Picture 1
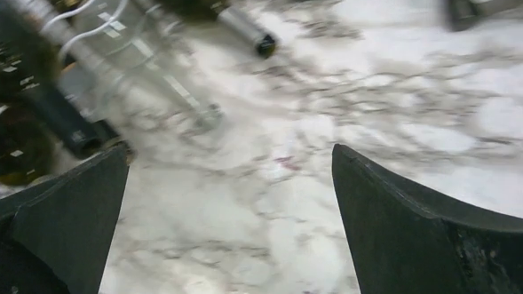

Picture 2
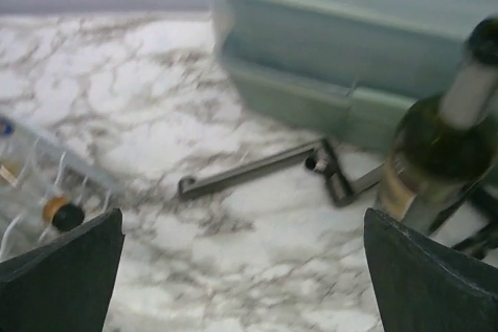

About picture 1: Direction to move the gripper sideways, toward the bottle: left.
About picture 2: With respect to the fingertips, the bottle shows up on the right side of the frame.
